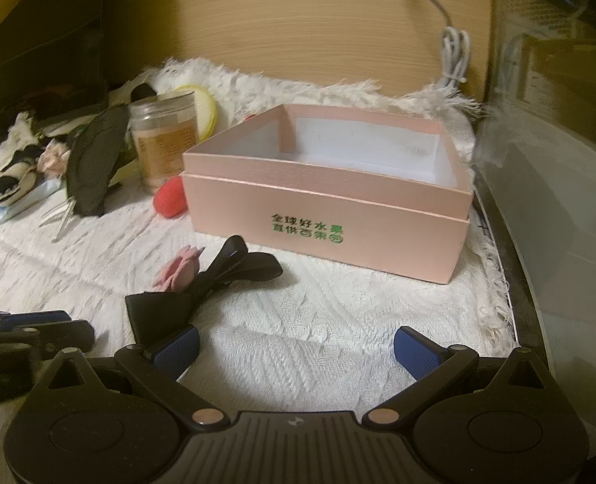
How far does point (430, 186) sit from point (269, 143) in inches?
8.29

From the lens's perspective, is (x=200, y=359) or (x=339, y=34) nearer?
(x=200, y=359)

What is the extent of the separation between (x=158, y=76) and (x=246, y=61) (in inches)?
6.00

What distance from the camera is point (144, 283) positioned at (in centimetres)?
17.5

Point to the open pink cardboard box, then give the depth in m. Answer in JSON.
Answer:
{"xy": [332, 213], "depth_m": 0.173}

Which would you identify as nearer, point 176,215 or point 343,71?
point 176,215

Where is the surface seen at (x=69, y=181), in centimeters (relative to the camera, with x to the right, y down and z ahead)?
(-26.2, -7.5, 26.3)

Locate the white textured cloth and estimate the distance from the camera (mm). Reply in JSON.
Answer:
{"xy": [312, 300], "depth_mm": 165}

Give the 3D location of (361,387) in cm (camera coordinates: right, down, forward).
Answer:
(2.9, 6.5, 12.0)

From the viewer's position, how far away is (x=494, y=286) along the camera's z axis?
146 millimetres

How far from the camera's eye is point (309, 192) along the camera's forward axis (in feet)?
0.563

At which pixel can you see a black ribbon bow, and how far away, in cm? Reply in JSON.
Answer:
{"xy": [204, 285], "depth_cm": 15.5}

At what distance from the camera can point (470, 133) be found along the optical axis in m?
0.304

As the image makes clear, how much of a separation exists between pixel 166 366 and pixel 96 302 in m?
0.108

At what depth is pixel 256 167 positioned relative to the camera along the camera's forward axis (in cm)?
17.6

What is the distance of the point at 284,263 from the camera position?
0.191 meters

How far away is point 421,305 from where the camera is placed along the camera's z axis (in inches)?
6.25

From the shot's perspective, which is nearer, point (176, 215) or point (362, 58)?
point (176, 215)

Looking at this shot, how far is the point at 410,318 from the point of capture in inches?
5.95

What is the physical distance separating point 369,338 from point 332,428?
0.095 metres
